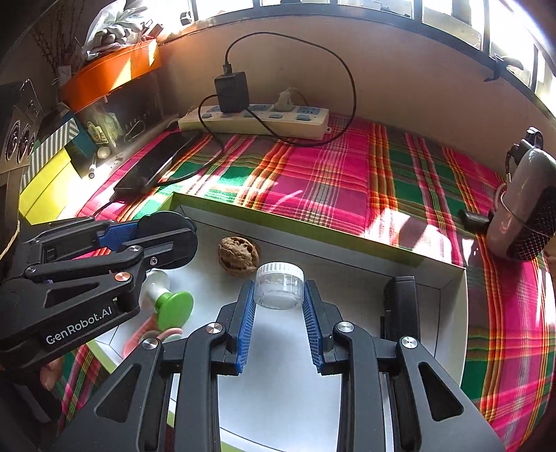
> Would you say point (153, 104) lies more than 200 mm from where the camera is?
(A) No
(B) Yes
B
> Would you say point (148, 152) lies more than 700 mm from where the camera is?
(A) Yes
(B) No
B
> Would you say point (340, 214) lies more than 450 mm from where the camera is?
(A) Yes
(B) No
B
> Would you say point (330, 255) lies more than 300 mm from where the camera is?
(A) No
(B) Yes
A
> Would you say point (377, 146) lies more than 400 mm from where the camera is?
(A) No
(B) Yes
A
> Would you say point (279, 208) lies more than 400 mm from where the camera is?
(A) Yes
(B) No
B
